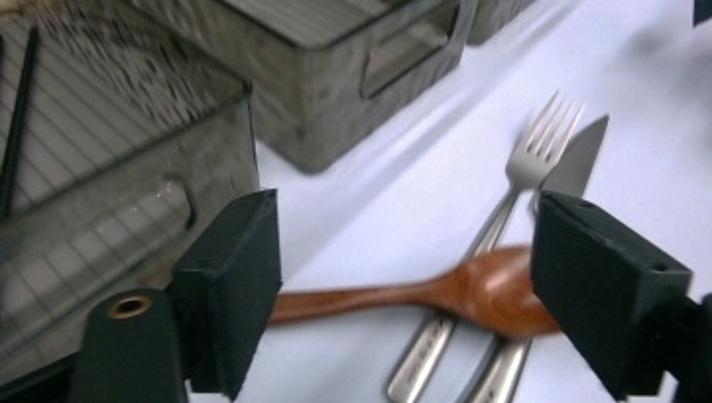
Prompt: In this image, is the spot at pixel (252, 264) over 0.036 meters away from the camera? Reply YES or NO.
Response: YES

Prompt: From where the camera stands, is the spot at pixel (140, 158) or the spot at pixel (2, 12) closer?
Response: The spot at pixel (140, 158)

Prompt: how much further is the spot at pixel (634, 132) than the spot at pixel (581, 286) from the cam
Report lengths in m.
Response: 0.187 meters

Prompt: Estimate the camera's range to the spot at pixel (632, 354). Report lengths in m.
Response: 0.070 meters

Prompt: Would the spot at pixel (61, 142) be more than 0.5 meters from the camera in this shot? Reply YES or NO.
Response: NO

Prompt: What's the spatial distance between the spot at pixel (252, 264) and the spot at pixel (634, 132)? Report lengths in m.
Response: 0.279 meters

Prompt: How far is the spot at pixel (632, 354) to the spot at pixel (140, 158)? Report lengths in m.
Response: 0.131 meters

